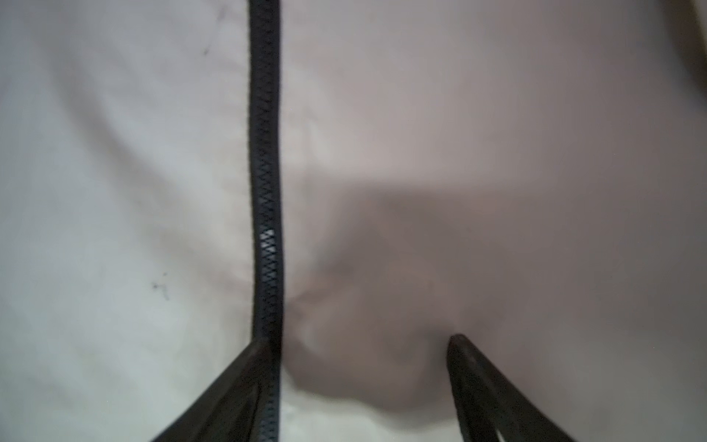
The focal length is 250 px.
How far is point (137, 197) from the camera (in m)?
0.101
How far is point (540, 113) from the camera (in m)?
0.086
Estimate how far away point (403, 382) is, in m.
0.101
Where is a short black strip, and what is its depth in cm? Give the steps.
Position in the image: (263, 141)
Edges: (253, 221), (281, 220)
Span in the image = √((281 − 253)² + (221 − 220)²) = 28 px
Real span ≈ 1.1 cm
Distance from the camera = focal length × real span ÷ span in the image = 250 × 1.1 ÷ 28 = 9.8 cm
